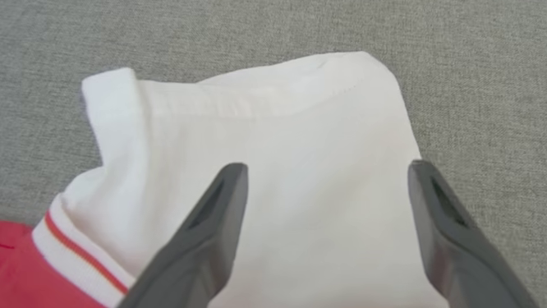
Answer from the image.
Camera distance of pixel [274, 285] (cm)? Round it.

14 centimetres

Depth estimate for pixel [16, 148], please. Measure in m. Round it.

0.19 metres

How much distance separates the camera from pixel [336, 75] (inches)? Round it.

7 inches

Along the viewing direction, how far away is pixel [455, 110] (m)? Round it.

0.17 metres

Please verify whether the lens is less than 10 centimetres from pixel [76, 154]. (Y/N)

N

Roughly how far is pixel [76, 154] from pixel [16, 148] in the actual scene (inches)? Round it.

1 inch

